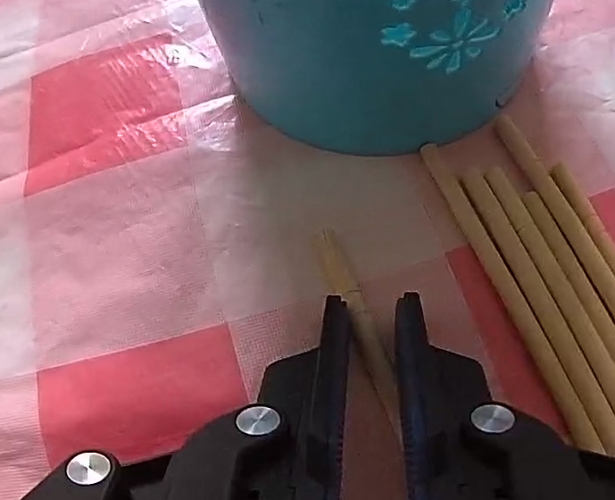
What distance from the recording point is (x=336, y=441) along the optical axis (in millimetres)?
81

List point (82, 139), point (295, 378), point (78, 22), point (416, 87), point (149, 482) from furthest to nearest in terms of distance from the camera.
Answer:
point (78, 22) > point (82, 139) > point (416, 87) > point (295, 378) > point (149, 482)

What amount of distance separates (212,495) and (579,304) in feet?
0.326

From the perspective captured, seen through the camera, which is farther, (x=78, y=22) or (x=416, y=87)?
(x=78, y=22)

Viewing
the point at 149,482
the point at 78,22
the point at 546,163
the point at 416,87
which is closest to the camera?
the point at 149,482

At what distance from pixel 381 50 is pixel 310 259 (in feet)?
0.185

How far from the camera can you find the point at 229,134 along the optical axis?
0.527 ft

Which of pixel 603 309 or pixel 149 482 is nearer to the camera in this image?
pixel 149 482

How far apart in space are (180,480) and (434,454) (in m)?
0.037

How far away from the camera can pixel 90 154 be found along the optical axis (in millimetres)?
164

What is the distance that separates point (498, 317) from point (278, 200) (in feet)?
0.216

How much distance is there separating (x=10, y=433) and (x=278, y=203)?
0.100 meters

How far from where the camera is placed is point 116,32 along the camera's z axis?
0.610 feet

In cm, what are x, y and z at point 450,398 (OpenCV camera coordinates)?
(2.3, 2.5, 8.8)

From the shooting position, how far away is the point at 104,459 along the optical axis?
7.3 centimetres

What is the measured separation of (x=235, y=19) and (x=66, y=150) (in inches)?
3.25

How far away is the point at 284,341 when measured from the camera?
5.25 inches

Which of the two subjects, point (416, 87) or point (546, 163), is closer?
point (416, 87)

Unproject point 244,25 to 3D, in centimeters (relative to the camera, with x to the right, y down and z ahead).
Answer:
(-1.5, -5.0, 11.6)

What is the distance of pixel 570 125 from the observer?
0.485 ft

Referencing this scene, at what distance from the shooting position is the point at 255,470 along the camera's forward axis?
7.7 cm

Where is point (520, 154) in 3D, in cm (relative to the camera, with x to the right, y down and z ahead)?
(5.9, -2.6, 14.4)

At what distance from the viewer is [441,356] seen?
9.9 cm
